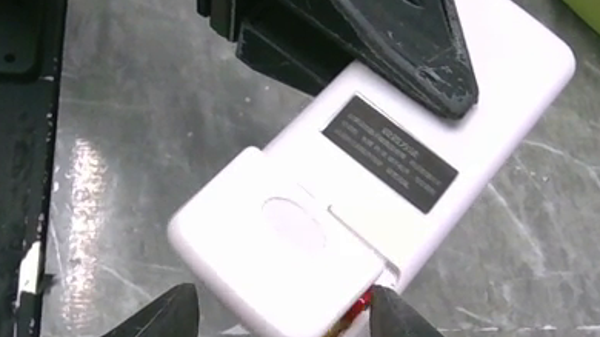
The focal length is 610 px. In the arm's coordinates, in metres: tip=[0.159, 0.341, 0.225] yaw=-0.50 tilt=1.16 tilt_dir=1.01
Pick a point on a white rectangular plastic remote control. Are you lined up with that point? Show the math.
White rectangular plastic remote control: pixel (319, 216)
Spot straight below the gripper: (280, 303)
Error right in the image: about 0.010 m
Error up in the image: about 0.024 m
Image right, in the arm's axes = (cos(yaw), sin(yaw)) = (cos(-0.50), sin(-0.50)) = (0.878, -0.479)
Image up, in the arm's axes = (-sin(yaw), cos(yaw)) = (0.479, 0.878)
Move = error right * image right + error up * image up = 0.010 * (0.878, -0.479) + 0.024 * (0.479, 0.878) = (0.020, 0.016) m
New position = tip + move = (0.159, 0.341) + (0.020, 0.016) = (0.179, 0.357) m
Distance to move = sqrt(0.020^2 + 0.016^2) = 0.026 m
Lined up (within 0.02 m)? 0.026 >= 0.02, so no
